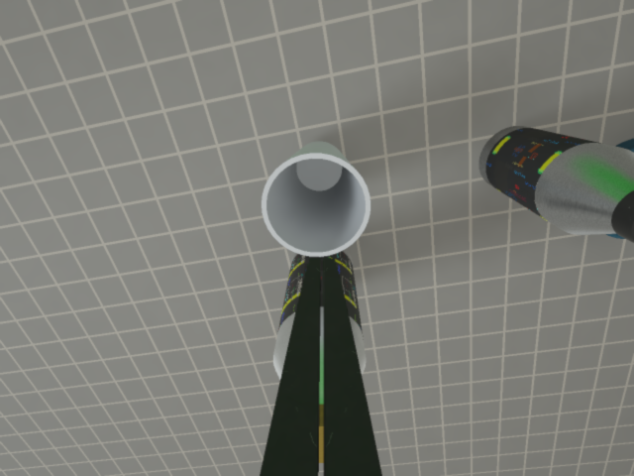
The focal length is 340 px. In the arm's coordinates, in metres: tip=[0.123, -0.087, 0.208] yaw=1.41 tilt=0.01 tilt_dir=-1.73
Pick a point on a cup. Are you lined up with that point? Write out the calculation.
Cup: at (316, 201)
Going straight down, the gripper lands at: (324, 159)
Error right in the picture ≈ -0.007 m
Error up in the picture ≈ -0.033 m
Picture right, in the arm's axes = (cos(yaw), sin(yaw)) = (cos(1.41), sin(1.41)) = (0.160, 0.987)
Picture up, in the arm's axes = (-sin(yaw), cos(yaw)) = (-0.987, 0.160)
Move = error right × picture right + error up × picture up = -0.007 × (0.160, 0.987) + (-0.033) × (-0.987, 0.160) = (0.031, -0.012) m
Target = tip + move = (0.123, -0.087) + (0.031, -0.012) = (0.154, -0.099) m
Distance to move = √(0.031² + (-0.012)²) = 0.033 m
Lined up (within 0.02 m)? 0.033 ≥ 0.02, so no
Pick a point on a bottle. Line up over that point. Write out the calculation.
Bottle: at (564, 179)
Going straight down, the gripper lands at: (324, 159)
Error right in the picture ≈ 0.142 m
Error up in the picture ≈ 0.010 m (measured parallel to the ground, though from here the point appears below the landing spot)
Picture right, in the arm's axes = (cos(yaw), sin(yaw)) = (cos(1.41), sin(1.41)) = (0.160, 0.987)
Picture up, in the arm's axes = (-sin(yaw), cos(yaw)) = (-0.987, 0.160)
Move = error right × picture right + error up × picture up = 0.142 × (0.160, 0.987) + 0.010 × (-0.987, 0.160) = (0.013, 0.142) m
Target = tip + move = (0.123, -0.087) + (0.013, 0.142) = (0.136, 0.055) m
Distance to move = √(0.013² + 0.142²) = 0.143 m
Lined up before the move (within 0.02 m)? 0.143 ≥ 0.02, so no
